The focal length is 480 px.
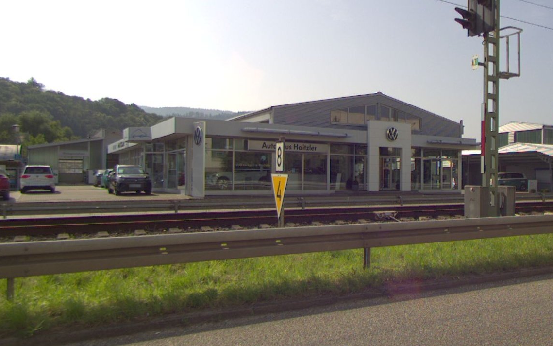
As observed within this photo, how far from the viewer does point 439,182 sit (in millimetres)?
35111

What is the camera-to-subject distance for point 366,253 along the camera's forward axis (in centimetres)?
634

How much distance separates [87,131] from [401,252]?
68.4m

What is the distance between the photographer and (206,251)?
537 cm

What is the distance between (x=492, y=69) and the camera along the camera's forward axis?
10.2 m

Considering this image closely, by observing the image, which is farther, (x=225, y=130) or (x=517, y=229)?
(x=225, y=130)

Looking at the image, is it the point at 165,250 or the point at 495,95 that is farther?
the point at 495,95

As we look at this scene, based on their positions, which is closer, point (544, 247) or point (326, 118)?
point (544, 247)

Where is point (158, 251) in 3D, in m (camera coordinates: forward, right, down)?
(5.25, -1.23, 0.80)

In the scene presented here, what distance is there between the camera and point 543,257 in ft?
22.7

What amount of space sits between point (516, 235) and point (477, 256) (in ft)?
7.30

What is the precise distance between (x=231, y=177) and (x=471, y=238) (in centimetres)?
2109

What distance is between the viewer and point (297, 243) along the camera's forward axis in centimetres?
582

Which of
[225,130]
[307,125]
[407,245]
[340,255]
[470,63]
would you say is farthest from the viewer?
[307,125]

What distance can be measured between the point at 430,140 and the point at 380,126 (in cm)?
477

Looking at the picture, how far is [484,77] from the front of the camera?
10.1 m

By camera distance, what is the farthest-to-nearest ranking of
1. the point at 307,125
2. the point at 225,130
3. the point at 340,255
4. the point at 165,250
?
the point at 307,125 > the point at 225,130 > the point at 340,255 > the point at 165,250

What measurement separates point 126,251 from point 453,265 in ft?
13.5

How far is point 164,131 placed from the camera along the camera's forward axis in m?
27.5

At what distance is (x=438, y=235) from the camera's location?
6699 millimetres

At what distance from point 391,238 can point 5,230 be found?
21.6 feet

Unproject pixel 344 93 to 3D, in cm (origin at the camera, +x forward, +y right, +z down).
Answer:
(3151, 460, -511)

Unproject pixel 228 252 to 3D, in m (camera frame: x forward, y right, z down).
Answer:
(5.48, -0.52, 0.86)
